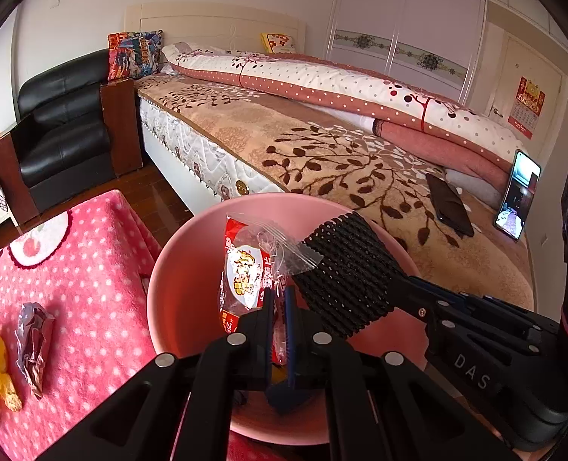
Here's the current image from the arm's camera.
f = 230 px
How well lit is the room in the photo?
Brightly and evenly lit
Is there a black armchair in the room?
Yes, there is a black armchair in the room.
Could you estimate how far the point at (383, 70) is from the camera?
Approximately 197.3 cm.
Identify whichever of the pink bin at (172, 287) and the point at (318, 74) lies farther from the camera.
The point at (318, 74).
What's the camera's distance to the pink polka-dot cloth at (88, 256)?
Approximately 17.7 cm.
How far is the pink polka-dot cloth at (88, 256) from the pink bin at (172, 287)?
Approximately 11.8 cm.
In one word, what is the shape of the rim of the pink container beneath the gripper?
Round
